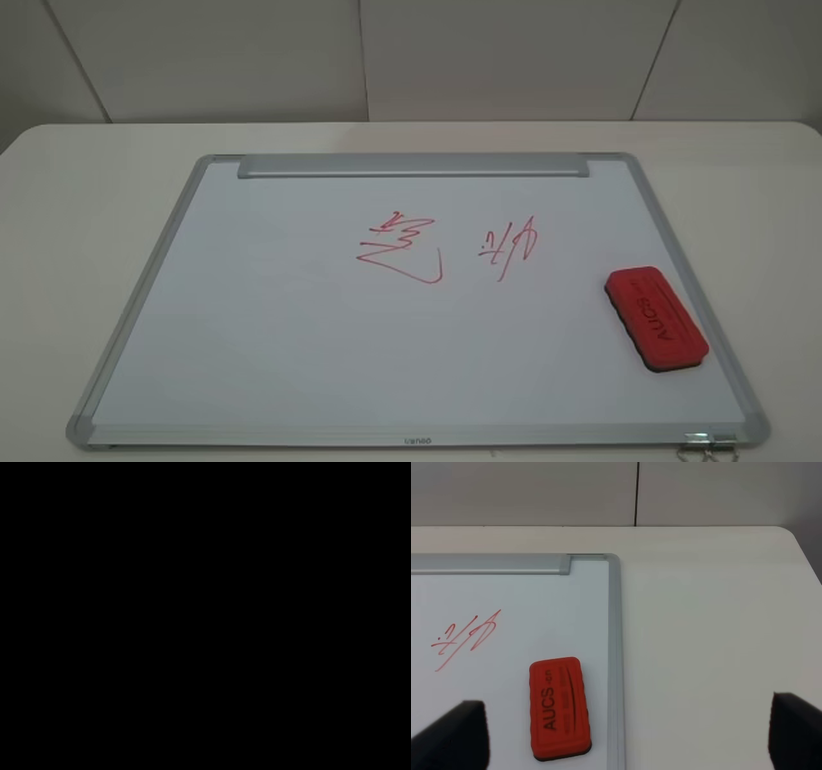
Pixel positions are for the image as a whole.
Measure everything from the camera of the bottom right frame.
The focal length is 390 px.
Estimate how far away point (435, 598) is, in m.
0.513
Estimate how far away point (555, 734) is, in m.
0.363
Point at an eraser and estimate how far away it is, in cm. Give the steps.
Position in the image: (559, 708)
Endpoints: (530, 712), (586, 705)
Apparent size = √((586 - 530)² + (712 - 705)²) = 56 px
True size ≈ 5.4 cm
Depth = focal length × true size / apparent size = 390 × 5.4 / 56 = 37.6 cm
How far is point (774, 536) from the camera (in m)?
0.631
